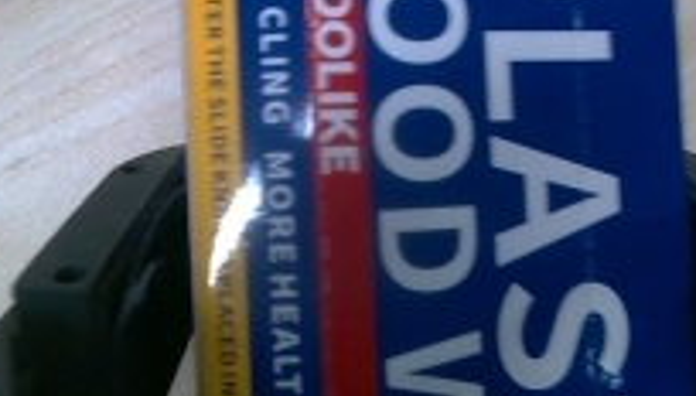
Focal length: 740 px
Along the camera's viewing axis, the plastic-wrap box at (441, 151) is 65mm out.
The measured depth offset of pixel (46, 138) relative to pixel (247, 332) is 53mm.
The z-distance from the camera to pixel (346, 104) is 64mm.
